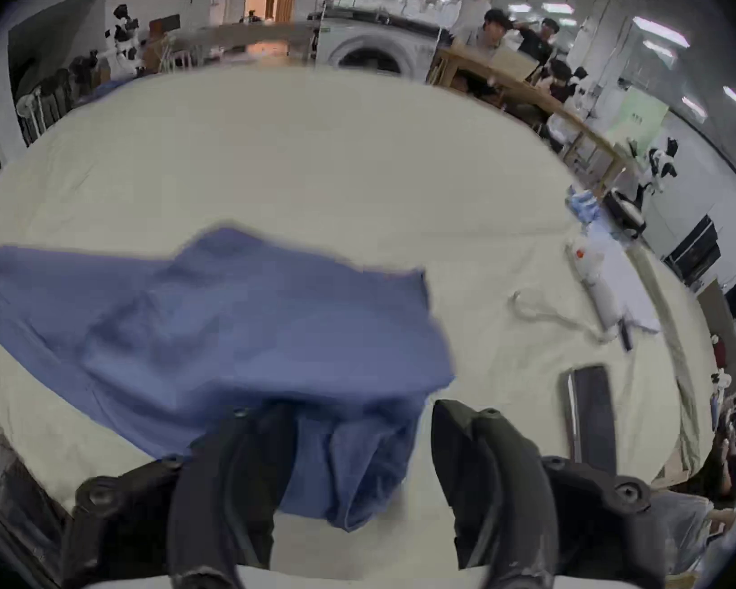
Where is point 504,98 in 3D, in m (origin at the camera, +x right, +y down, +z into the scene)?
(1.138, -1.598, 1.495)

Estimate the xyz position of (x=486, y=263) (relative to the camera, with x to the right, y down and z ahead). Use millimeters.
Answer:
(113, -29, 227)

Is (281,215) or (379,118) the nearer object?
(281,215)

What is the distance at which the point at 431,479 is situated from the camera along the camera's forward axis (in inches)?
4.98

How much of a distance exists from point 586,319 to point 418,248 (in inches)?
8.63

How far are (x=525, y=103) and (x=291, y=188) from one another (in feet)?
8.067

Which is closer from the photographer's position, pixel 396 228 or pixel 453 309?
pixel 453 309

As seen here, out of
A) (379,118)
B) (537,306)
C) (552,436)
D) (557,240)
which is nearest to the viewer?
(552,436)

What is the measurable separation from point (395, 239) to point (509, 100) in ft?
7.654

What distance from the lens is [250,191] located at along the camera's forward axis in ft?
0.707

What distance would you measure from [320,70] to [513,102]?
6.246 ft

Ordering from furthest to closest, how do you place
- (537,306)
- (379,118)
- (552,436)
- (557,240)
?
(379,118) > (557,240) > (537,306) > (552,436)

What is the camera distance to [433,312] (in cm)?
18.7

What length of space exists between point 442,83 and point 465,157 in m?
1.195

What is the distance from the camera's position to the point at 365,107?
0.399 m

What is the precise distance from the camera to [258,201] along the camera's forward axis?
0.690ft

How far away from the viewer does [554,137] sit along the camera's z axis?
8.727 ft

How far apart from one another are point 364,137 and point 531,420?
379 millimetres

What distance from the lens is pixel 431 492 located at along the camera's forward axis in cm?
12.2

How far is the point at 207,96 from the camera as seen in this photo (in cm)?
35.9

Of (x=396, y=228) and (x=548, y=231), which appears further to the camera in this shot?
(x=548, y=231)

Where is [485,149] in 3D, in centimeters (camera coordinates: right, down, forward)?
(23.0, -28.2, 41.4)

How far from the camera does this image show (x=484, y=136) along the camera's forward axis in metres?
0.469
